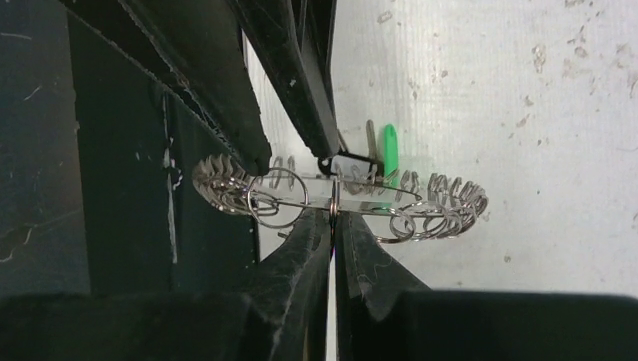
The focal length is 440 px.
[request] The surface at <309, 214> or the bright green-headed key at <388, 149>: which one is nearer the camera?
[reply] the surface at <309, 214>
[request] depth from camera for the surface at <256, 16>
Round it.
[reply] around 0.10m
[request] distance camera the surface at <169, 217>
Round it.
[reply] around 0.35m
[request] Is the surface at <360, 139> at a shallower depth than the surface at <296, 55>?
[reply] no
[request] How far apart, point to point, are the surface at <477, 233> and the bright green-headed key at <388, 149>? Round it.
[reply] around 0.10m
